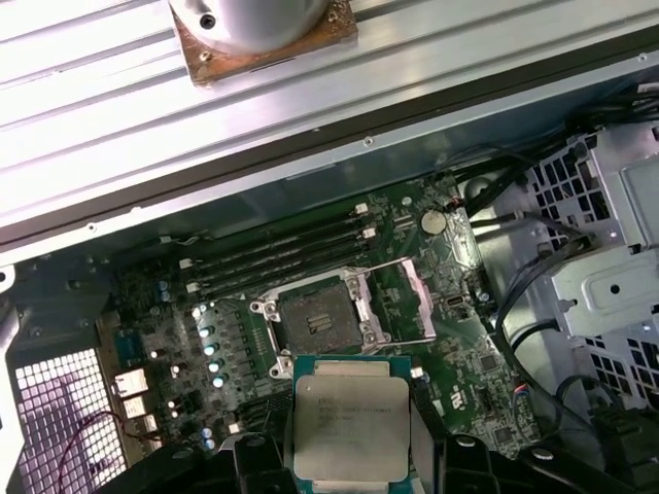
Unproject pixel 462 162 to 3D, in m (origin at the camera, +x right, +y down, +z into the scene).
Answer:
(0.114, -0.075, 0.342)

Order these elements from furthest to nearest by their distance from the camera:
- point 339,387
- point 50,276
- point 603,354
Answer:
point 603,354 > point 50,276 > point 339,387

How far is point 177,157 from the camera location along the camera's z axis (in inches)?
14.44

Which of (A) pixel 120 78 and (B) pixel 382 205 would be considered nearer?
(B) pixel 382 205

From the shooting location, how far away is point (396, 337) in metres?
0.33

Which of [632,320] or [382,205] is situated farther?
[382,205]

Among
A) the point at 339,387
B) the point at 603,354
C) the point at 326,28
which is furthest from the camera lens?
the point at 326,28

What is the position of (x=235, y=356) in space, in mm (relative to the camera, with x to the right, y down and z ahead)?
(-74, 85, 327)

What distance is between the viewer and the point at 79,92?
37.2 cm

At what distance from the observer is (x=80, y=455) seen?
254 mm

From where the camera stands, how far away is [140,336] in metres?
0.34

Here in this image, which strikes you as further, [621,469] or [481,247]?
[481,247]

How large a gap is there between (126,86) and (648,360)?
46.9 centimetres

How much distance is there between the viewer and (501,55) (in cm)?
36.7

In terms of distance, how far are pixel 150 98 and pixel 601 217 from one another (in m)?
0.38

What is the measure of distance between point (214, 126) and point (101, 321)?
0.19 meters

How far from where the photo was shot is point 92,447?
0.873ft

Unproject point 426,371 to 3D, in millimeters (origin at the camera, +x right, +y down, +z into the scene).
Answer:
(81, 97, 331)

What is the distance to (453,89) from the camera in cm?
19.2

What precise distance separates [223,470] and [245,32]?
33.6 centimetres

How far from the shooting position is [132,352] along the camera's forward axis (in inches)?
12.95

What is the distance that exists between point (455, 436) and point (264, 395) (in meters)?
0.24

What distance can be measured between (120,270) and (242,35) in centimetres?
22.2
